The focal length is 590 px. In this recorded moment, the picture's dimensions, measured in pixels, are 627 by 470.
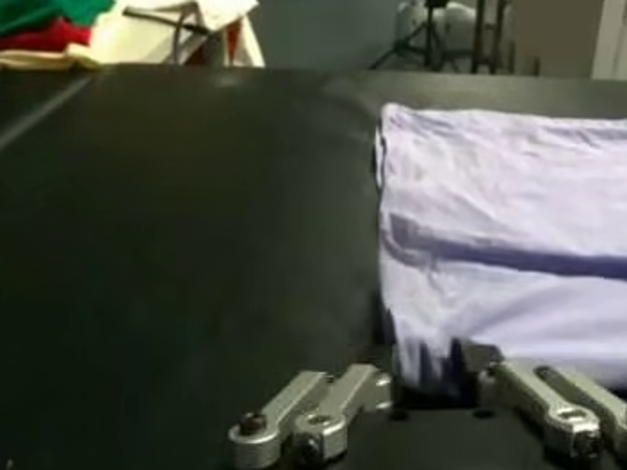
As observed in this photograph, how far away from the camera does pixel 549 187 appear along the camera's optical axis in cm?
36.1

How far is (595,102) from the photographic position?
50.8cm

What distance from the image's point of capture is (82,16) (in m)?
0.684

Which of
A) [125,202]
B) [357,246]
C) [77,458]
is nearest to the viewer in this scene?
[77,458]

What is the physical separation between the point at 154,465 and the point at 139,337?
0.067 meters

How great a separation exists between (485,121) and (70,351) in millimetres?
335

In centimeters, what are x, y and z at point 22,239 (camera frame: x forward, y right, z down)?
(33.3, -15.0, 0.2)

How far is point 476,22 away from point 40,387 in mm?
3362

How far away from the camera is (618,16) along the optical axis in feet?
3.837

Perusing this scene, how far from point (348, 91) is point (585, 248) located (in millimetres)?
297

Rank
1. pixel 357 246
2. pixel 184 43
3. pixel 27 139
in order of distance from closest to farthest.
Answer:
pixel 357 246 → pixel 27 139 → pixel 184 43

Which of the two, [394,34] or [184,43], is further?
[394,34]

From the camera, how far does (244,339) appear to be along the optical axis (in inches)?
10.19

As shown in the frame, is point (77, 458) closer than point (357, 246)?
Yes

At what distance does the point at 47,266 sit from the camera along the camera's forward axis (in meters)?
0.311

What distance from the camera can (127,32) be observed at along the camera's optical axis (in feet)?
2.370

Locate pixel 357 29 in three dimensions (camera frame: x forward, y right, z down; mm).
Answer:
(4108, 316, -1455)

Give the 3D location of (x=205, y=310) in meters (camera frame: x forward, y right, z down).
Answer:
(0.277, -0.047, 0.034)

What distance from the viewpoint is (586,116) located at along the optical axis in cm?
47.7

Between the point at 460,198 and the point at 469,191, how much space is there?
0.013 m

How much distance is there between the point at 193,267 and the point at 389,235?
0.331 feet

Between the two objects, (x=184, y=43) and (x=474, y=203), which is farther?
(x=184, y=43)

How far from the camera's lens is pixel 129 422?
22.4cm
